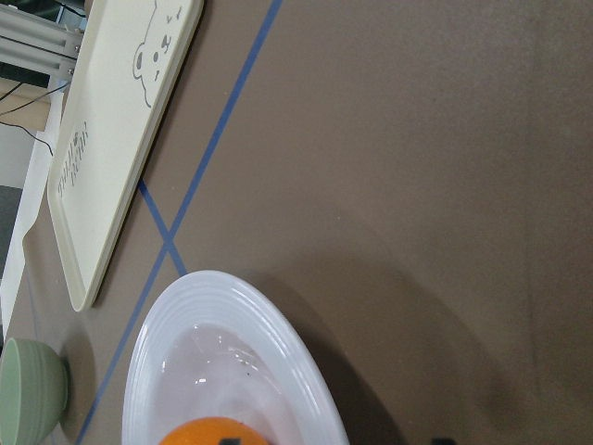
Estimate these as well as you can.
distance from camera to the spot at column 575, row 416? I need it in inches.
5.3 inches

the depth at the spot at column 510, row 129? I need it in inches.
6.1 inches

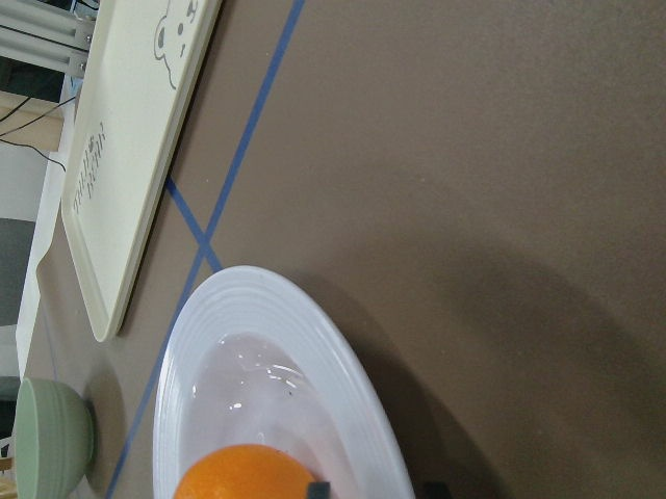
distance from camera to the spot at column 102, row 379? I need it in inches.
19.0 inches

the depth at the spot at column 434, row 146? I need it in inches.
7.2 inches

